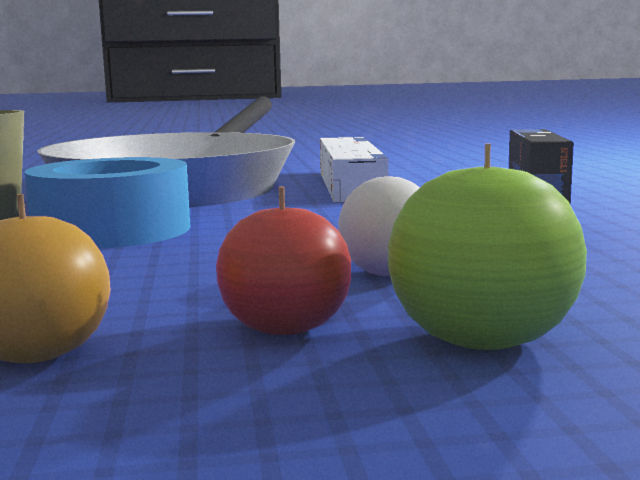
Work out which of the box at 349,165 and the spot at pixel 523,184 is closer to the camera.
The spot at pixel 523,184
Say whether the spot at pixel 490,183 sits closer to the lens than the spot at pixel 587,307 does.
Yes
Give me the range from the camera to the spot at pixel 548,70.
143.1 inches
